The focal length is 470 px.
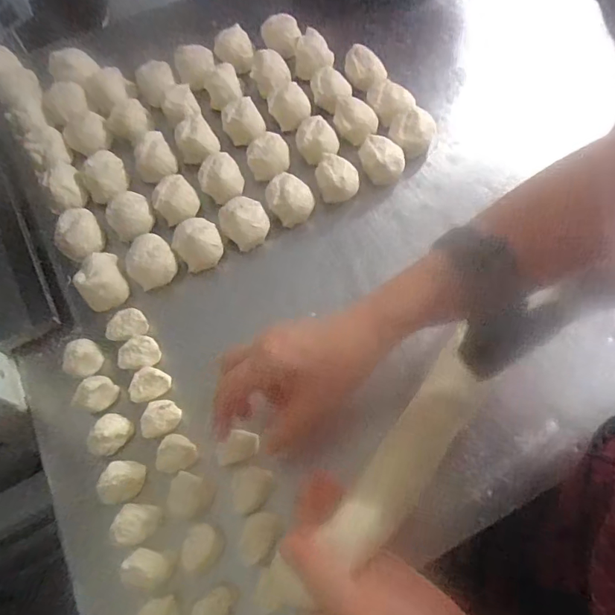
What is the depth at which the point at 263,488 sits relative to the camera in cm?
39.7

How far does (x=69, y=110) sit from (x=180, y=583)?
54.7 cm

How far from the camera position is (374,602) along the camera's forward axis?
0.28m

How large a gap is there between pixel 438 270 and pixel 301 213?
22.3 cm

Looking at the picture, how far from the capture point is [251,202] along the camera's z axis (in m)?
0.49

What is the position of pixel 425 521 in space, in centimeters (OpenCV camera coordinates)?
(9.7, 17.6, 38.8)

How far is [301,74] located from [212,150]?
0.559 feet

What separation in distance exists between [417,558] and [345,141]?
17.65 inches

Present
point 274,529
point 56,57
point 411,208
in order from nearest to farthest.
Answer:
point 274,529
point 411,208
point 56,57

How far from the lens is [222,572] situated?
38.3cm

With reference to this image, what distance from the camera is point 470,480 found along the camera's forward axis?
1.319ft

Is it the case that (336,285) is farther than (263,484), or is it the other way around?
(336,285)

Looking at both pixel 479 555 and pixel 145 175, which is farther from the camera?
pixel 145 175

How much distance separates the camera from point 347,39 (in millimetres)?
651

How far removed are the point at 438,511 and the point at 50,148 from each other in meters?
0.56

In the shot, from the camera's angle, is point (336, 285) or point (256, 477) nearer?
point (256, 477)

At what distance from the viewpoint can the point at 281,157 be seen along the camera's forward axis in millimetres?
528

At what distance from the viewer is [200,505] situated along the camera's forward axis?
15.22 inches

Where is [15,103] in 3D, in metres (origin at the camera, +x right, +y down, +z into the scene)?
(-0.359, -0.250, 0.580)

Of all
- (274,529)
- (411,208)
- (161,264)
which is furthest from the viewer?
(411,208)

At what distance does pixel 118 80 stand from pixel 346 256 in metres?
0.37

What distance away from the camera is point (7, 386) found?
42.7cm

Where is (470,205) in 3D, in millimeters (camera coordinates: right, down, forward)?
(182, -114, 527)
